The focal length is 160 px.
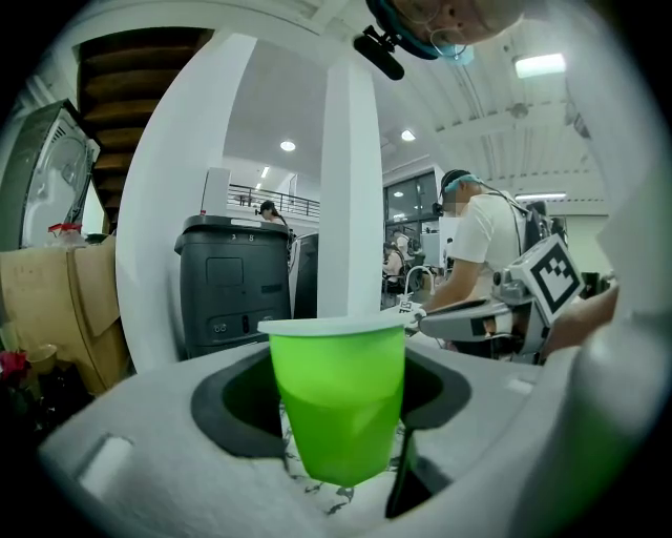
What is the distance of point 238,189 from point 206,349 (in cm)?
496.2

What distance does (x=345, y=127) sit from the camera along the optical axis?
1.879 feet

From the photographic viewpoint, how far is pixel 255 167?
367.9 centimetres

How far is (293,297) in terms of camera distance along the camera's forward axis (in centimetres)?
124.8

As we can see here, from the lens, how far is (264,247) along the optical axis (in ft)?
2.288

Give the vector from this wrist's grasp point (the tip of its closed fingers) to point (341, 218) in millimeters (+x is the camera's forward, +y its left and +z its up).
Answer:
(501, -13, 246)

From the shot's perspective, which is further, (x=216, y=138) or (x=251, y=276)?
(x=216, y=138)

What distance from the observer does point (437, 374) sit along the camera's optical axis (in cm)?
6.2

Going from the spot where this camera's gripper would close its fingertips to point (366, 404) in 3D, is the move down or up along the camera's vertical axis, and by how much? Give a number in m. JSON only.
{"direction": "down", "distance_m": 0.020}

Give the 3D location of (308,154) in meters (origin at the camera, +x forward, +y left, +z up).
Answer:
(3.537, 0.726, 2.863)

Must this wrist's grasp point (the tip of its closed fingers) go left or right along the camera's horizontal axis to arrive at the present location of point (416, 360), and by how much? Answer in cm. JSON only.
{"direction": "right", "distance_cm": 3.7}

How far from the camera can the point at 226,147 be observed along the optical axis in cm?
289.4

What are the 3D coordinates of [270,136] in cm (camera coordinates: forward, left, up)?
(284.2, 150.2, 297.0)

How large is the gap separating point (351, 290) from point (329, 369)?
0.525 m

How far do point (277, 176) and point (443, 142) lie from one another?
4.152 meters

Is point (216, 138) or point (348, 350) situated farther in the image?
point (216, 138)

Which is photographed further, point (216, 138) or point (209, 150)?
point (216, 138)

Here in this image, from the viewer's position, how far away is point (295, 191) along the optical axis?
4.462 metres

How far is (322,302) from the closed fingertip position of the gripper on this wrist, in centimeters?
63.7

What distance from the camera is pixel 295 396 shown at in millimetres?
74

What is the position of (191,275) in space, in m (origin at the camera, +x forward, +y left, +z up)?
(0.505, 0.581, -0.037)

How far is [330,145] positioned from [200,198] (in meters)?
1.361

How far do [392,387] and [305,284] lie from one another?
107.4 cm

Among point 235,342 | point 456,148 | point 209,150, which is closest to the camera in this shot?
point 235,342

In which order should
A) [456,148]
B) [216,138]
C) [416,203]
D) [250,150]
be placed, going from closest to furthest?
1. [216,138]
2. [456,148]
3. [250,150]
4. [416,203]

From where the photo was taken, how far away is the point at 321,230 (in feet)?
2.410

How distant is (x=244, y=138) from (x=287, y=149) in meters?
1.081
